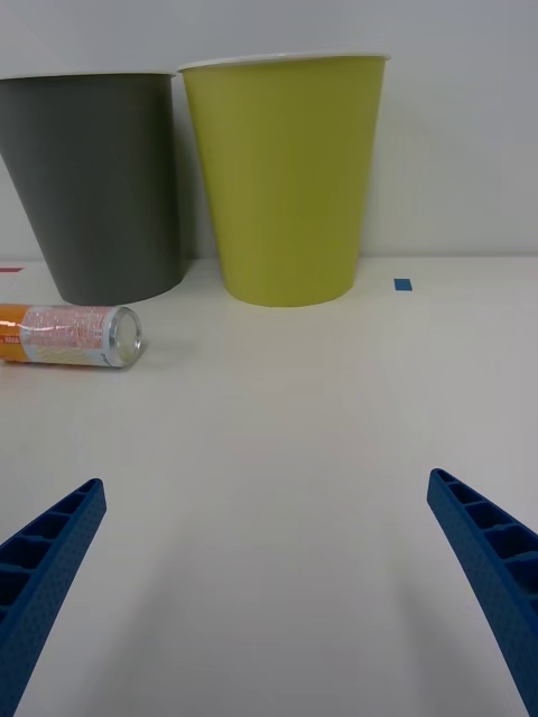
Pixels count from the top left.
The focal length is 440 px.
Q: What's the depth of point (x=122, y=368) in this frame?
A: 389mm, roughly.
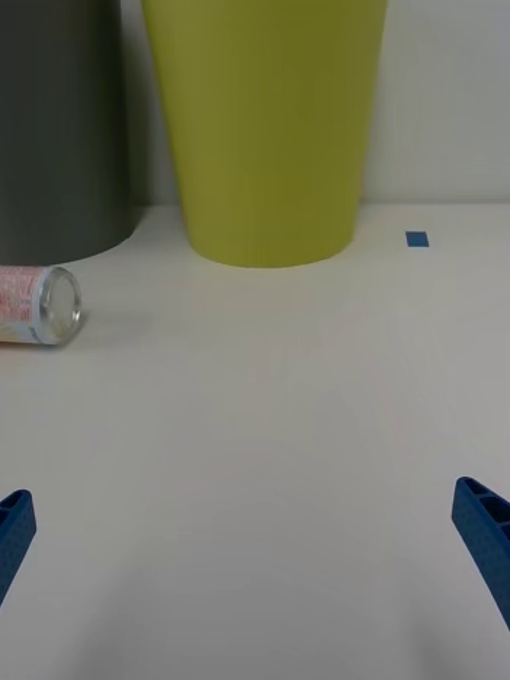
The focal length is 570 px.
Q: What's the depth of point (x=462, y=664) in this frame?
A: 197mm, roughly.
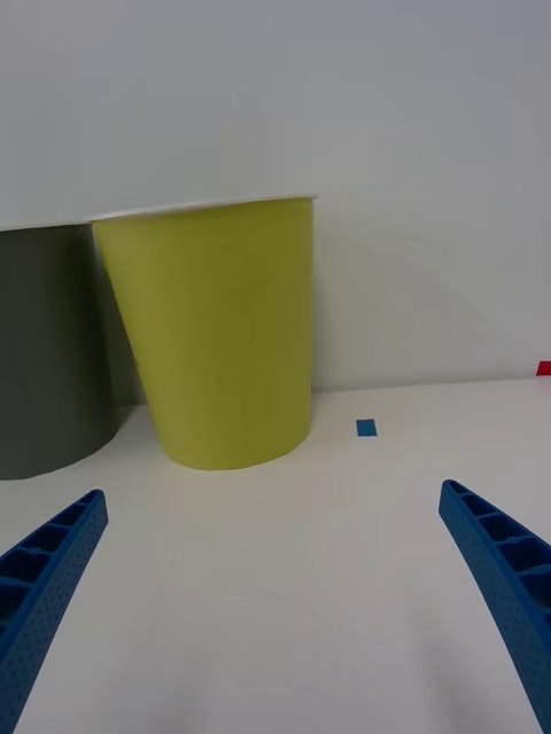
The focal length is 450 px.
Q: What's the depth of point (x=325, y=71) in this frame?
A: 444mm, roughly.
